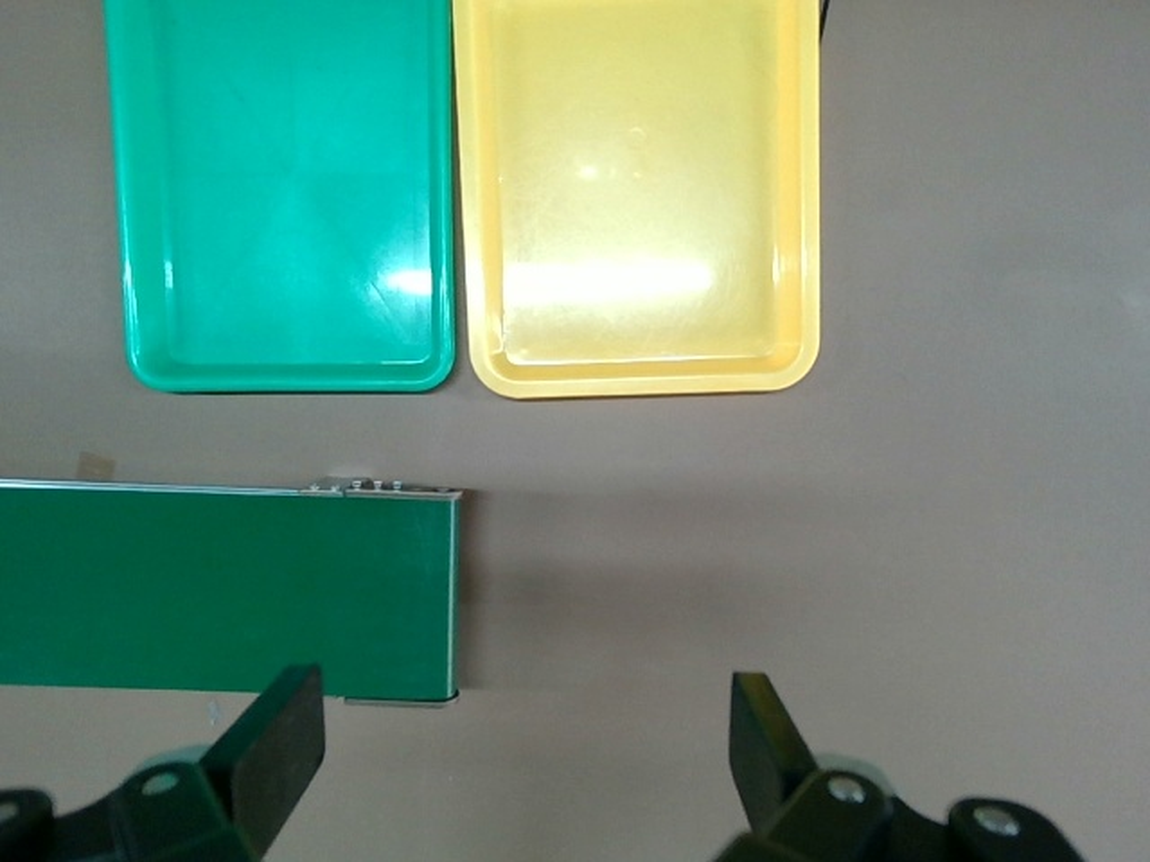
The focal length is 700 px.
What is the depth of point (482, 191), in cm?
52.5
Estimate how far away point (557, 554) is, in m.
0.56
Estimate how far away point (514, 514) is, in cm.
56.2
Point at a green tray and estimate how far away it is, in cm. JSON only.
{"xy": [281, 126], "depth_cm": 53.6}
